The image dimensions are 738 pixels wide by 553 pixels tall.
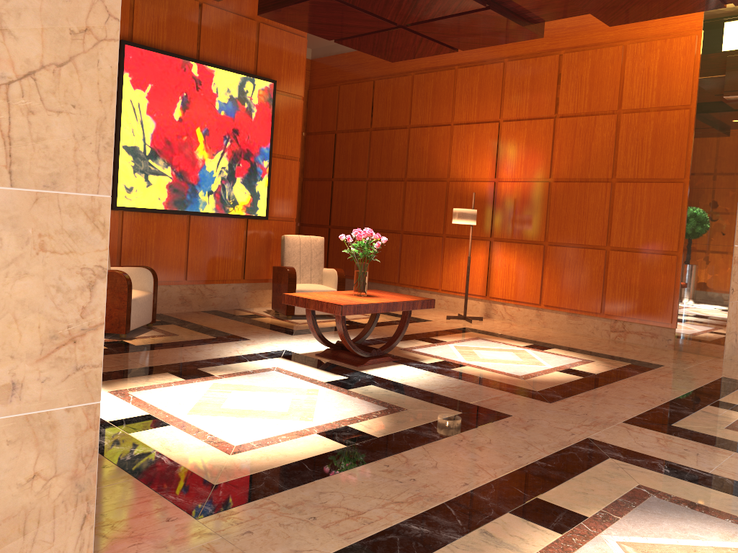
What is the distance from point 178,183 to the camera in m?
7.09

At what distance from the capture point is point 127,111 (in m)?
6.61

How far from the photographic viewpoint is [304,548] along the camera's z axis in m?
2.27

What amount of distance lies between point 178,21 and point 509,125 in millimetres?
4307

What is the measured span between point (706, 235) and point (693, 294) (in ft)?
2.16

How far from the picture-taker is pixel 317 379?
468 centimetres

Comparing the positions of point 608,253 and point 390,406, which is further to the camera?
point 608,253

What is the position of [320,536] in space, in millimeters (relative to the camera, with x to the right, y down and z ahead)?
(-179, 1055, 2356)

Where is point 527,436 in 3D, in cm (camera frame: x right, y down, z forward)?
(92, 107, 369)

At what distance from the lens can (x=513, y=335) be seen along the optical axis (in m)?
7.35

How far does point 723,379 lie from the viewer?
18.6ft

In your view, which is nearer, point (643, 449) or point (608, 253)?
point (643, 449)

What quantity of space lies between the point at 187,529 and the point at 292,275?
508 cm

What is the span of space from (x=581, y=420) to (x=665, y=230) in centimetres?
379

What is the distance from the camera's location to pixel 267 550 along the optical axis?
2234mm

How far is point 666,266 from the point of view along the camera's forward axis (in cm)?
708

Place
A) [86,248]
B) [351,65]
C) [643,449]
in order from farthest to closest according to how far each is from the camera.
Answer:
[351,65]
[643,449]
[86,248]

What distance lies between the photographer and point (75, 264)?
1.77m

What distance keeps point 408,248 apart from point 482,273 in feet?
4.45

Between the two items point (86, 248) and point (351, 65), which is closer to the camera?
point (86, 248)

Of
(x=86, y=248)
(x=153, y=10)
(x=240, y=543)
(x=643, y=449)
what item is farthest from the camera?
(x=153, y=10)

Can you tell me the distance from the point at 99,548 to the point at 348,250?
360 centimetres

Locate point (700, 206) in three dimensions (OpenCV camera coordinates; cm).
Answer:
(357, -48, 689)
